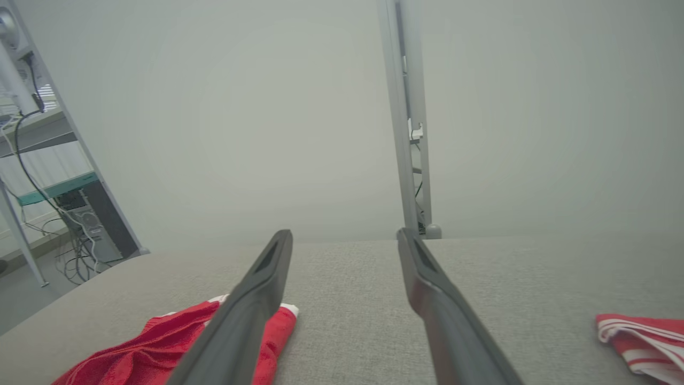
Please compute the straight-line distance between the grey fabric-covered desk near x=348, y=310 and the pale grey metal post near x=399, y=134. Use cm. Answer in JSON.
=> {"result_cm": 31.2}
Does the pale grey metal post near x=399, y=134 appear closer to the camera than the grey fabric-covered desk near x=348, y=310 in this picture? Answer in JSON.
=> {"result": false}
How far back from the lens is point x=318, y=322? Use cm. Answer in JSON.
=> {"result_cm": 28.2}
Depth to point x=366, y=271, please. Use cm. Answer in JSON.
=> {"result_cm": 35.3}
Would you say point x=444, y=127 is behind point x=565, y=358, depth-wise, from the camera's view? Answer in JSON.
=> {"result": true}
